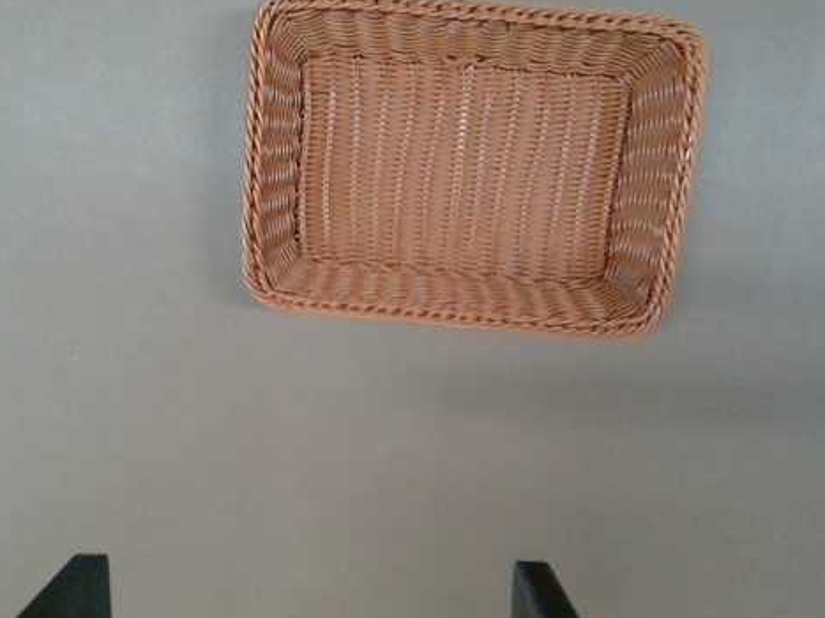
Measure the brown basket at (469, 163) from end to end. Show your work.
Actual size ≈ 34.4 cm
Opposite edges: (246, 144), (689, 180)
Apparent size = √((689 − 246)² + (180 − 144)²) = 444 px
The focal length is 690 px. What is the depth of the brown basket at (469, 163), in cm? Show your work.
Distance from the camera = focal length × actual size ÷ apparent size = 690 × 34.4 ÷ 444 = 53.5 cm
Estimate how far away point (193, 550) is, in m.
0.675
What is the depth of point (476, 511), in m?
0.658
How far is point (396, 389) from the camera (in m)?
0.635
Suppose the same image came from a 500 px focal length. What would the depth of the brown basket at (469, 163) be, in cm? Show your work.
Distance from the camera = focal length × actual size ÷ apparent size = 500 × 34.4 ÷ 444 = 38.7 cm
